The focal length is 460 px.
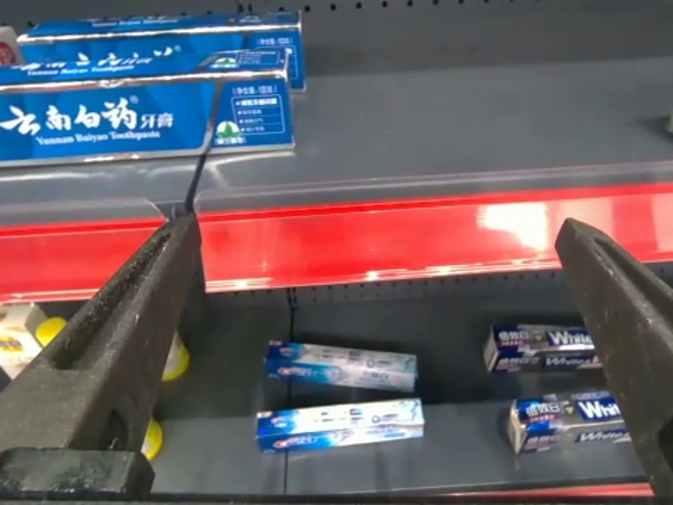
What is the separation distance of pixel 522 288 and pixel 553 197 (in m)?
0.530

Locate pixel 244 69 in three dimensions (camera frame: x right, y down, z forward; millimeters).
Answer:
(-48, -95, 239)

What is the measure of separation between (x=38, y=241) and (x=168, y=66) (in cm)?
11.3

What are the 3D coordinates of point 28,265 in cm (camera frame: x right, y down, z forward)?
(-15.7, 0.7, 23.4)

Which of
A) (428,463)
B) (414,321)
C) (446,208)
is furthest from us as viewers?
(414,321)

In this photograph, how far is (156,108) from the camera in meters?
0.245

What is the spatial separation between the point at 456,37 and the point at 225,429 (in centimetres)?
51.7

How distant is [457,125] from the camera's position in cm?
27.6

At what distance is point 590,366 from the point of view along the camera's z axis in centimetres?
61.3

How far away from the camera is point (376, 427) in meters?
0.547

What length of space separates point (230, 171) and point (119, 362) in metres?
0.178

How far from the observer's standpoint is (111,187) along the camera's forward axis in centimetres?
24.2

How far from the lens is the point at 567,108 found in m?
0.288

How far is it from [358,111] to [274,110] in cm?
7.0

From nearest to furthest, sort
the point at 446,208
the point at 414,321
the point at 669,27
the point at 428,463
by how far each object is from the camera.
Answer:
the point at 446,208, the point at 669,27, the point at 428,463, the point at 414,321

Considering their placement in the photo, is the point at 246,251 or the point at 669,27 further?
the point at 669,27

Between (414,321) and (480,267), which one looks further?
(414,321)

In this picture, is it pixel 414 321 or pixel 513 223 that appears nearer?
pixel 513 223

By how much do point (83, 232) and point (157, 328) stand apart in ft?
0.510

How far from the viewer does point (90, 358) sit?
0.271 ft

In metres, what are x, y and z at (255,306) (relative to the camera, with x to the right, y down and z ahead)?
(-0.124, 0.083, 0.708)

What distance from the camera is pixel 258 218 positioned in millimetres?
228

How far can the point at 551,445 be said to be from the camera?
1.749 feet
